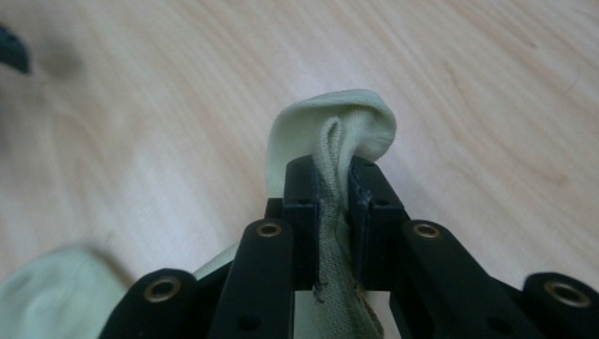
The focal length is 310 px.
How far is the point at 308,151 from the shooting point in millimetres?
123

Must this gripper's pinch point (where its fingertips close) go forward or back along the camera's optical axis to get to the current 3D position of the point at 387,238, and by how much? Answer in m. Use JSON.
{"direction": "back", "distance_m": 0.036}

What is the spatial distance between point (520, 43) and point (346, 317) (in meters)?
0.22

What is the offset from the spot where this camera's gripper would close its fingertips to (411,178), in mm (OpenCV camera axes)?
(55, -4, 60)

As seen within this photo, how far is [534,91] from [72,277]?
0.941 feet

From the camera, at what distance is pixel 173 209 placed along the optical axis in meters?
0.17

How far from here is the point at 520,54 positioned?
0.20 meters

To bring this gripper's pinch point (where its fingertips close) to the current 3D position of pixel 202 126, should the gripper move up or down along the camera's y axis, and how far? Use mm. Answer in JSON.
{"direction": "up", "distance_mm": 35}

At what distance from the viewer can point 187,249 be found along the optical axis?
0.16 metres

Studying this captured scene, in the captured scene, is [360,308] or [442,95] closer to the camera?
[360,308]

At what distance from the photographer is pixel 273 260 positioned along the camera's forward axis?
0.06 meters

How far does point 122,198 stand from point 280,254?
0.14 metres

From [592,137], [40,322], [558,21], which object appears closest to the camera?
[40,322]

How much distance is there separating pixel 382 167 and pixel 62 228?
0.18 metres

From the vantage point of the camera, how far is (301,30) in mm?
211

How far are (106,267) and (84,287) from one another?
0.01 m

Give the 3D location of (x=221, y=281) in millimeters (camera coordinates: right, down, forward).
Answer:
(-17, 24, 66)

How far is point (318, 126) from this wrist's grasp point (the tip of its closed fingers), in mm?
25

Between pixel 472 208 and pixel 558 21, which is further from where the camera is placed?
pixel 558 21

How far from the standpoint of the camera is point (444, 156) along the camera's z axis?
17.7cm

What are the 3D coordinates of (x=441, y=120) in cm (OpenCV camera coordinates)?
(8.7, -3.0, 18.5)

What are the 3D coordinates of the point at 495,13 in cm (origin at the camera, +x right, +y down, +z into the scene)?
(13.9, -11.1, 21.4)

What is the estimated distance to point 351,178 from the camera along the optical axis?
9.6 cm

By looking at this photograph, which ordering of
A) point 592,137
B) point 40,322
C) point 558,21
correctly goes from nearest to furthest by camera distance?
point 40,322 < point 592,137 < point 558,21

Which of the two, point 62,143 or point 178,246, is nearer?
point 178,246

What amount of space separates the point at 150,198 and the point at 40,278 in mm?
65

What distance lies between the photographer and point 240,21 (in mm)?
215
